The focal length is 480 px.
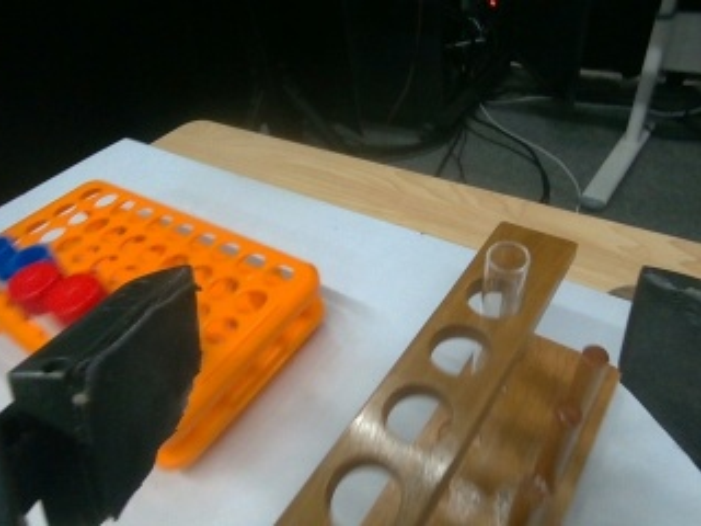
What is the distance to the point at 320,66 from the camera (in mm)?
1483

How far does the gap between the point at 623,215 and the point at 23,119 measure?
1.45 meters

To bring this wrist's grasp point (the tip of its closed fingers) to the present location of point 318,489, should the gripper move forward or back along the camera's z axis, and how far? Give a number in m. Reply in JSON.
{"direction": "forward", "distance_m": 0.029}

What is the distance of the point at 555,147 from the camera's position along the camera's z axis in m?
1.56

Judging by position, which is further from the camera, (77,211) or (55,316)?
(77,211)

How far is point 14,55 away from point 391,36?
94.9cm

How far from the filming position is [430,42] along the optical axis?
4.709 ft

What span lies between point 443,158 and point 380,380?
1.44 metres

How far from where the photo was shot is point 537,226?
1.221 feet

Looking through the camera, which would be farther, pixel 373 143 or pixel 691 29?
pixel 373 143

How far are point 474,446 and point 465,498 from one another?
24mm

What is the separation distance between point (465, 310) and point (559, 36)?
157.5cm

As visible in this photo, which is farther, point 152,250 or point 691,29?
point 691,29

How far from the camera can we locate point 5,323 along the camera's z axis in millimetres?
277

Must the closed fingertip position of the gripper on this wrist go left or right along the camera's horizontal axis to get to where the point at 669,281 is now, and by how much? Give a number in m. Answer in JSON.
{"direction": "right", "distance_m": 0.044}

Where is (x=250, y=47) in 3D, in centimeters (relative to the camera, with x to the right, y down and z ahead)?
(-30.4, -66.1, 145.8)

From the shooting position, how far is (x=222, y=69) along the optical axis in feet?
4.91

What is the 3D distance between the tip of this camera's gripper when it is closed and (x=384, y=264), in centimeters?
22.3

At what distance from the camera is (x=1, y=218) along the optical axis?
464 mm

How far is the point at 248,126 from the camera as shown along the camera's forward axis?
1556 millimetres

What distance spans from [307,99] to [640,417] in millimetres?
1498

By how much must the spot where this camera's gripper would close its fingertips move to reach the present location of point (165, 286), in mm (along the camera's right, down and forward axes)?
(-43, -2, -31)

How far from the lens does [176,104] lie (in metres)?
1.39

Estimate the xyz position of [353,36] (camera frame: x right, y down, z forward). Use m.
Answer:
(0.011, -0.689, 1.440)

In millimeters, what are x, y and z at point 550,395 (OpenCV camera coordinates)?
(97, 64, 227)

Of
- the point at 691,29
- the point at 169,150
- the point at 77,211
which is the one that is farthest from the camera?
the point at 691,29

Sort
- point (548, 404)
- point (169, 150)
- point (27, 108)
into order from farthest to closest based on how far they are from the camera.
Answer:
point (27, 108), point (169, 150), point (548, 404)
